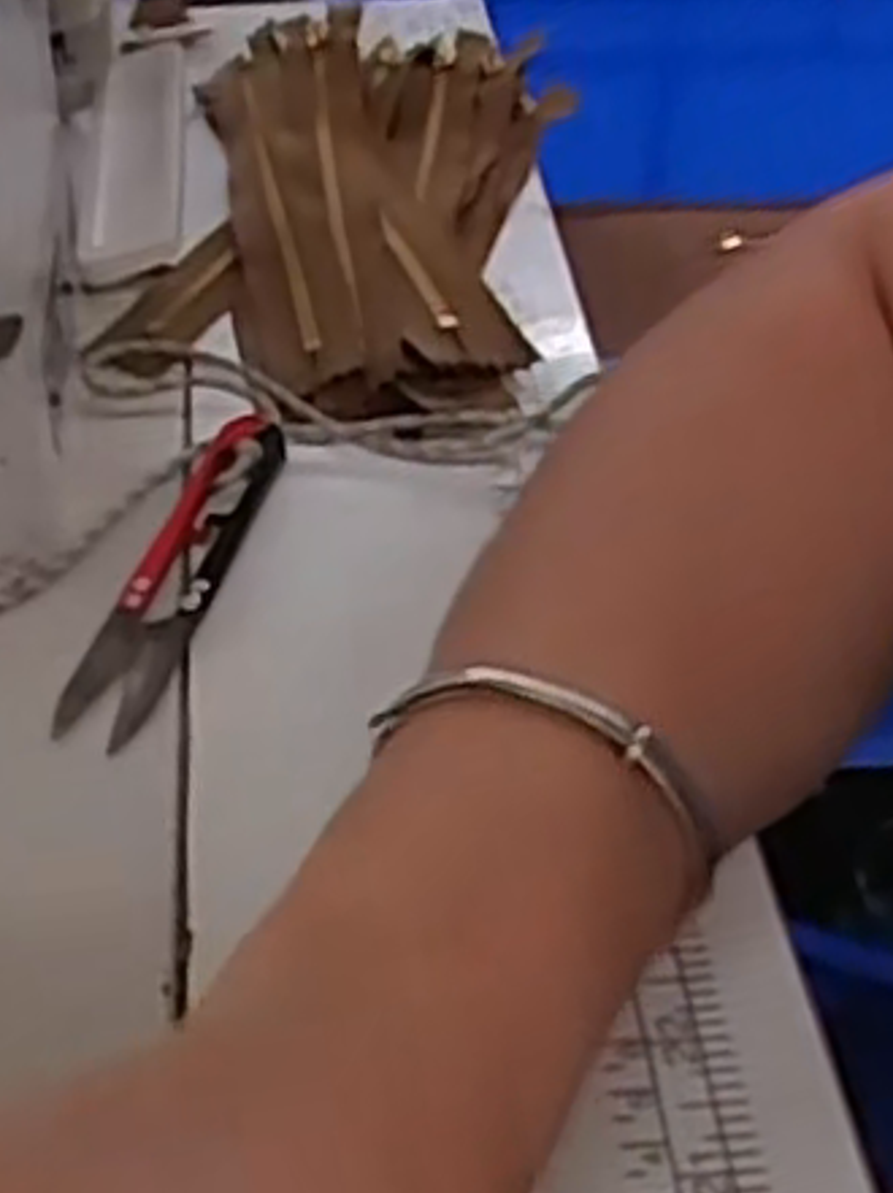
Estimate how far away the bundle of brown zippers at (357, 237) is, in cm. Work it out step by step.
Edges: (87, 354), (541, 354)
Actual span ≈ 13.9 cm
Span in the image = 541 − 87 = 454 px
Focal length ≈ 1770 px
Distance = focal length × actual span ÷ span in the image = 1770 × 13.9 ÷ 454 = 54.2 cm
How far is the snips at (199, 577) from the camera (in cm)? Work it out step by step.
Edges: (247, 416), (62, 738)
Actual span ≈ 8.6 cm
Span in the image = √((247 − 62)² + (738 − 416)²) = 371 px
Distance = focal length × actual span ÷ span in the image = 1770 × 8.6 ÷ 371 = 41.0 cm
